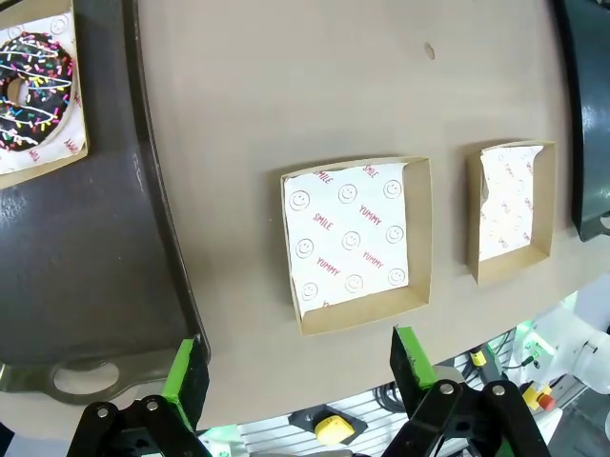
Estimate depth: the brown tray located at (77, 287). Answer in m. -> I'd say 0.262 m.
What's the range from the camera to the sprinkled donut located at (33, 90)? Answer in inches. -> I'd estimate 7.0 in.
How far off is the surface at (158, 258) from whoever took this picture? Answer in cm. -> 27.4 cm.
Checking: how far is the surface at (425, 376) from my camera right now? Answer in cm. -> Close to 10.4 cm.
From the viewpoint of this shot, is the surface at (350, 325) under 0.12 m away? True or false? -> false
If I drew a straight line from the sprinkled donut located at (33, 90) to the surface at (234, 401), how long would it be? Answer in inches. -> Best guess: 13.6 in.
